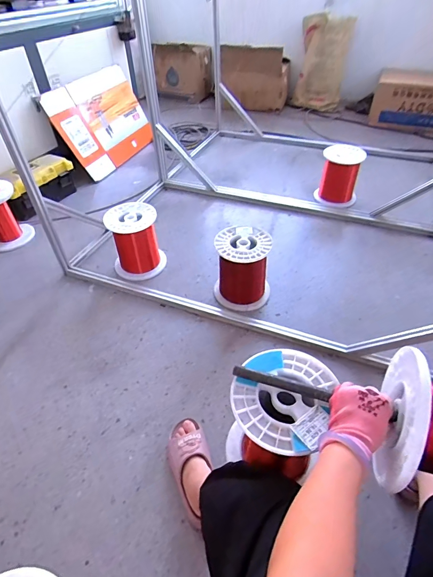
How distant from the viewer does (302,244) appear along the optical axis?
4.817 feet

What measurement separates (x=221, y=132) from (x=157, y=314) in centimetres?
163.7

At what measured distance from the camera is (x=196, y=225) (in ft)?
5.586

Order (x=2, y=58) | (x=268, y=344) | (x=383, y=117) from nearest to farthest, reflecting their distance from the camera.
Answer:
(x=268, y=344), (x=2, y=58), (x=383, y=117)

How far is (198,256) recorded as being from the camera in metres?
1.449

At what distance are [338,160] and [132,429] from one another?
4.696ft

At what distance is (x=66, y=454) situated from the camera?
88.6cm

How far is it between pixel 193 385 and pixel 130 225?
2.052 ft

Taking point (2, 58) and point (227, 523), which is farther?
point (2, 58)

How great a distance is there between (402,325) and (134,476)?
36.88 inches

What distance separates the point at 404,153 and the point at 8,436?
2445 mm

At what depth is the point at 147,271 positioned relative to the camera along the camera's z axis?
1381 mm

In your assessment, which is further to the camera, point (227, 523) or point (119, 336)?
point (119, 336)

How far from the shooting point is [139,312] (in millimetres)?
1217

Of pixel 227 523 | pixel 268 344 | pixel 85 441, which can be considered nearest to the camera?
pixel 227 523

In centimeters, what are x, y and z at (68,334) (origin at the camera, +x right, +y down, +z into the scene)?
(-50.5, 15.8, 116.3)

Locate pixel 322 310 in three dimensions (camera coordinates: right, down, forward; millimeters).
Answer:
(373, 79, 1200)

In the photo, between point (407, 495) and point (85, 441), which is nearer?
point (407, 495)

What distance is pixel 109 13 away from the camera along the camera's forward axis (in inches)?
79.11

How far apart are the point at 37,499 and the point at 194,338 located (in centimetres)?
58.6

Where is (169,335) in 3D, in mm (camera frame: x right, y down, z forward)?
(-157, 158, 1146)

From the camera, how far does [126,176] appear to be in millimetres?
1965

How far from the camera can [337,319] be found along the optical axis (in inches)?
46.57
